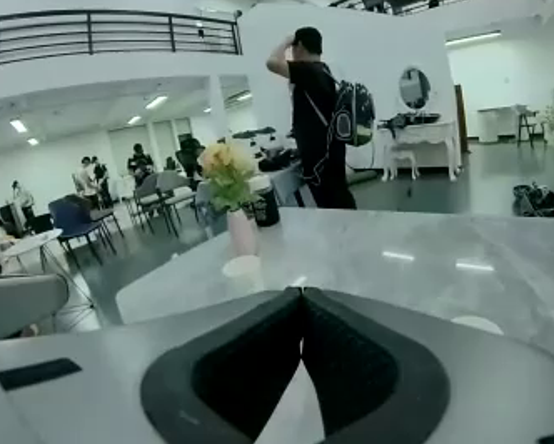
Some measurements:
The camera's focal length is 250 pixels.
1. Give the depth of the spot at pixel (528, 164) relative to the camera. (in metres) No need to be exact.
2.4 m
2. Give me the range from the camera to the spot at pixel (174, 85). (in metres) No need to be exact.
4.2 m
3. Give the depth of the spot at pixel (232, 90) relative to the camera. (in metres) No need to be exact.
5.0 m
